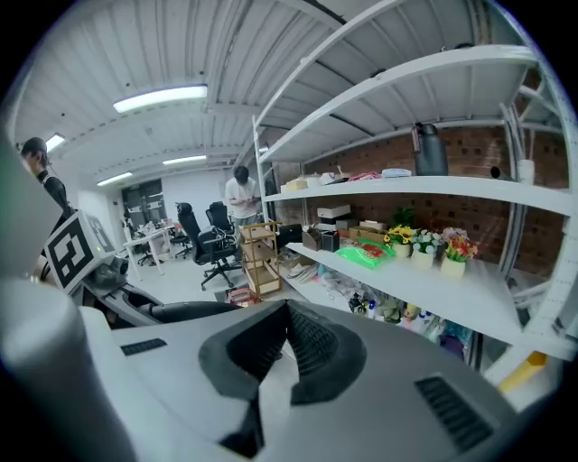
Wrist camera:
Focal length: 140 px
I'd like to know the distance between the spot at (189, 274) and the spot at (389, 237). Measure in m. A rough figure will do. 2.7m
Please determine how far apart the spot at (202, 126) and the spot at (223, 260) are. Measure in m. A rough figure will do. That's roughly 3.0m.
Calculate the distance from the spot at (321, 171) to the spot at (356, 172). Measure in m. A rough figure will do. Somewhere around 0.5m.
